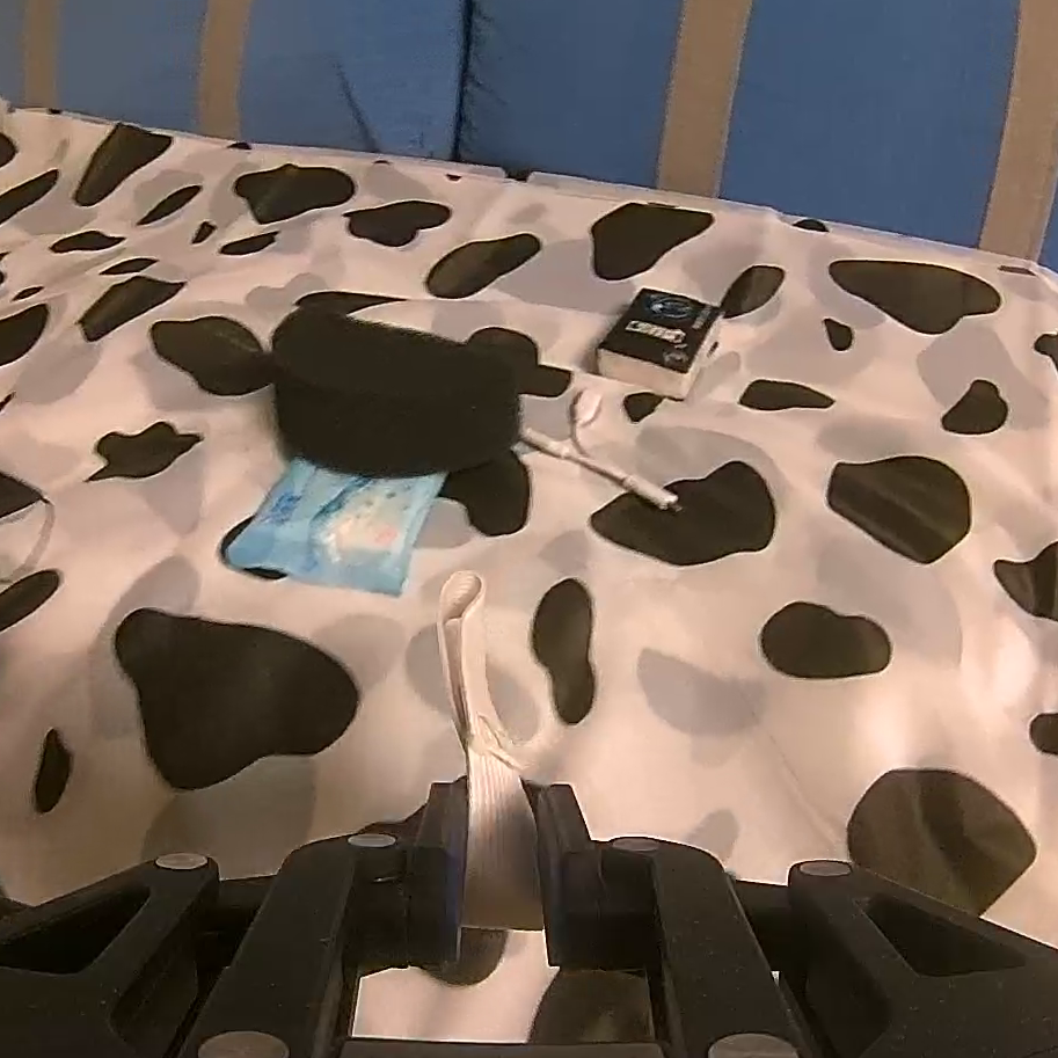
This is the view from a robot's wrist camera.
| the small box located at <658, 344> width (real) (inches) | 2.1 |
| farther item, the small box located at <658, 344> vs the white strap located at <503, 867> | small box |
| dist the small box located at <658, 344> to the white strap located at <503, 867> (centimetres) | 36.7 |
